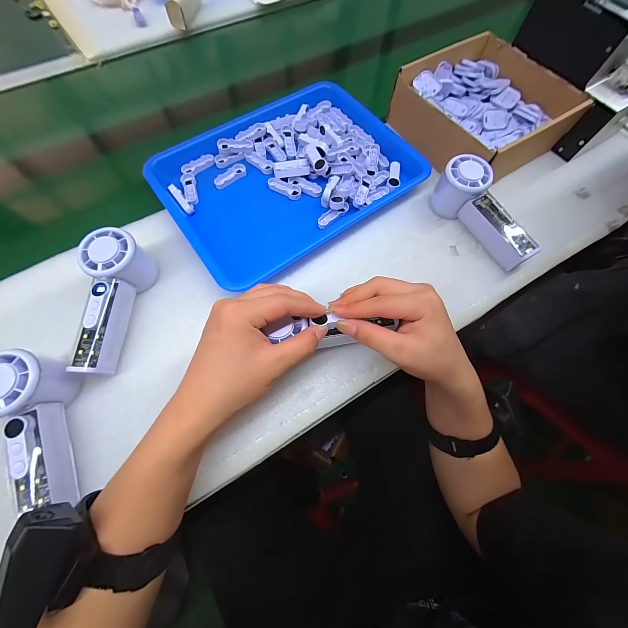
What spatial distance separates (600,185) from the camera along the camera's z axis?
403 millimetres

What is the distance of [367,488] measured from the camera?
1.388ft

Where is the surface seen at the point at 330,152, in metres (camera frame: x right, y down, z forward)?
(0.024, -0.236, 0.396)

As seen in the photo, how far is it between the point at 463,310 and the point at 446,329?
10.5 cm

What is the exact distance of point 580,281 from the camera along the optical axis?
43.9 cm

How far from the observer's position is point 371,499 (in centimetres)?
41.3

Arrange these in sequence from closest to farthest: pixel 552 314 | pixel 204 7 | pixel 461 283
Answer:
pixel 461 283 < pixel 552 314 < pixel 204 7

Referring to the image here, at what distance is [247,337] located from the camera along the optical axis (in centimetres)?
21.4

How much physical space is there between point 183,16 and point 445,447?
844 millimetres

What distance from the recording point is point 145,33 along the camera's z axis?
20.47 inches

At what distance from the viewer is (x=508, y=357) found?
481 millimetres

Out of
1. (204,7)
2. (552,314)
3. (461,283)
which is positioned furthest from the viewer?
(204,7)

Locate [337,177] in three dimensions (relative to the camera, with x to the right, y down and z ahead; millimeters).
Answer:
(33, -191, 381)

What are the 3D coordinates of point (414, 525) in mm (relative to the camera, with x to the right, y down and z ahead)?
(137, 290, 372)

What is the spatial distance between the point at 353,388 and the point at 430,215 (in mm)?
270

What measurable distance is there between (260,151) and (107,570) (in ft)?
1.575

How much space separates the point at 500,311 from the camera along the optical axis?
17.37 inches

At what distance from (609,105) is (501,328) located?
1.073 ft

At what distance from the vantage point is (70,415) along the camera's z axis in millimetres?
273

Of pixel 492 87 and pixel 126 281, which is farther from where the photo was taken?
pixel 492 87

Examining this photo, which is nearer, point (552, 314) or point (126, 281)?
point (126, 281)

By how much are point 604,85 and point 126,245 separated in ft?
2.148

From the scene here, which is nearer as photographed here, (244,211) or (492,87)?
(244,211)
